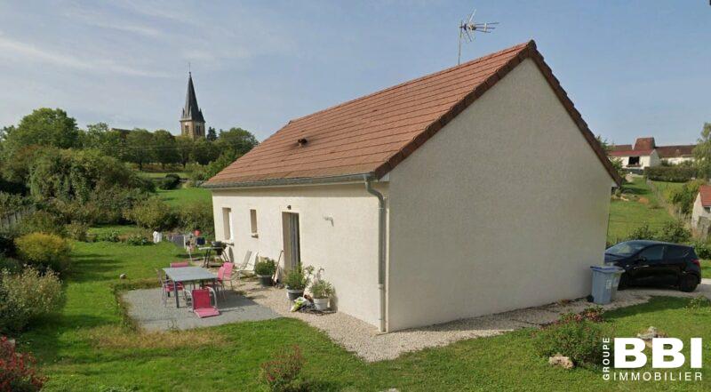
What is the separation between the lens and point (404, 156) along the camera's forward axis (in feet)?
23.8

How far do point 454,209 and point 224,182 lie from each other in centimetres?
923

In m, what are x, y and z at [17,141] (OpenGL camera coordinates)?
(-54.36, 8.71, -61.12)

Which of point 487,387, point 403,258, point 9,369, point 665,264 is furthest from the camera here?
point 665,264

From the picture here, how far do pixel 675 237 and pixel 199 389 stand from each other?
24.0 meters

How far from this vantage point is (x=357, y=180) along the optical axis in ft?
24.6

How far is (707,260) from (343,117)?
2021 cm

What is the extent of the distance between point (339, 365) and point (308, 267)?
157 inches

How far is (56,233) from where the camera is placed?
1546cm

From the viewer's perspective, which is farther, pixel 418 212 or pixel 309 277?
pixel 309 277

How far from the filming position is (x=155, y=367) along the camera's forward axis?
5.84 metres

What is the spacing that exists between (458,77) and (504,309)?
5712 mm

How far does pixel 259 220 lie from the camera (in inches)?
490

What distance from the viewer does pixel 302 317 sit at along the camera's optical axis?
8.48 meters

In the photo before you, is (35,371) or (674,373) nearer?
(35,371)

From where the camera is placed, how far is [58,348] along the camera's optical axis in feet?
21.4

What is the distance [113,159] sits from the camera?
32750 millimetres

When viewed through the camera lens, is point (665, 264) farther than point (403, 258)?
Yes

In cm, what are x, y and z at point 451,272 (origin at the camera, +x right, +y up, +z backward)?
(205, -163, -809)

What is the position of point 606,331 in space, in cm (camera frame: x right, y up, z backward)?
(476, -256, -721)

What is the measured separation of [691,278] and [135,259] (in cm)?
1987

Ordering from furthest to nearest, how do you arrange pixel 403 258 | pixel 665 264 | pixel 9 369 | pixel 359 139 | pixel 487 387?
pixel 665 264 → pixel 359 139 → pixel 403 258 → pixel 487 387 → pixel 9 369

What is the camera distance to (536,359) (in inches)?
243
